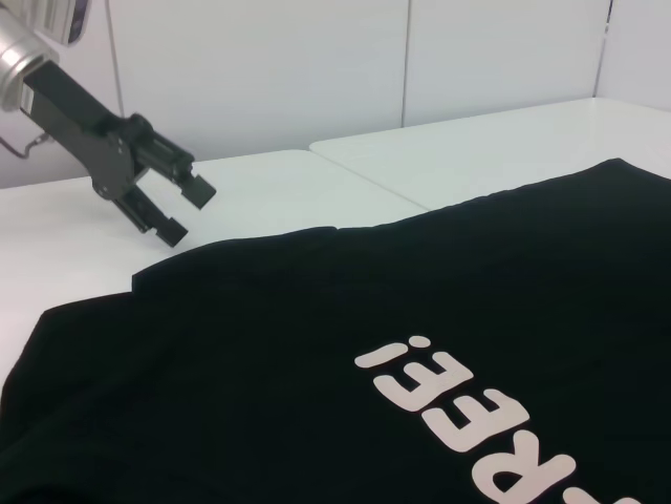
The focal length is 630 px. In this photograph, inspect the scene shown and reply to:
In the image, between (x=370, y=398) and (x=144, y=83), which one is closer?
(x=370, y=398)

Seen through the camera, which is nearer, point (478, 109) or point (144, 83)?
point (144, 83)

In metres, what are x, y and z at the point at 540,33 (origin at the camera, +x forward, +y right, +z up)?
(1.007, 0.312, 0.346)

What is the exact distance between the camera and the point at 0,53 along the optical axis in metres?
0.45

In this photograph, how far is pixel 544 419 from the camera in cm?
34.4

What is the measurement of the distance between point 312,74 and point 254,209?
0.30 m

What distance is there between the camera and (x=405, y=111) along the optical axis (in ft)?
3.11

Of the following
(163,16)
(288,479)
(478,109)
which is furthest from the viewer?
(478,109)

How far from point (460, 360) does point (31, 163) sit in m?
0.57

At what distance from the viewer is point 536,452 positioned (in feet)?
1.06

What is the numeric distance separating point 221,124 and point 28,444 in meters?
0.57

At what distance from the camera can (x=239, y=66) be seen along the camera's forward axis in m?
0.80

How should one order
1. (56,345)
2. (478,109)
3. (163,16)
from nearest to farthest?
1. (56,345)
2. (163,16)
3. (478,109)

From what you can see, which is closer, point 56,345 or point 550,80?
point 56,345

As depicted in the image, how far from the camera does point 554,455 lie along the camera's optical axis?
320 mm

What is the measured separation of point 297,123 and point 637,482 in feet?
2.19

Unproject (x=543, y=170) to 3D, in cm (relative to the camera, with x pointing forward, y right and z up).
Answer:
(75.3, 23.8, 9.8)

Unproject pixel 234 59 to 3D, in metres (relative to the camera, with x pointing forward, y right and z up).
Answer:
(0.796, -0.134, 0.242)

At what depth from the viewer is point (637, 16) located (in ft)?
3.35

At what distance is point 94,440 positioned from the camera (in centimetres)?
32.1

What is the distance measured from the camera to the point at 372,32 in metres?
0.87

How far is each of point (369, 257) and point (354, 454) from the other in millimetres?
226

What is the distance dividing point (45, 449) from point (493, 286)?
12.54 inches
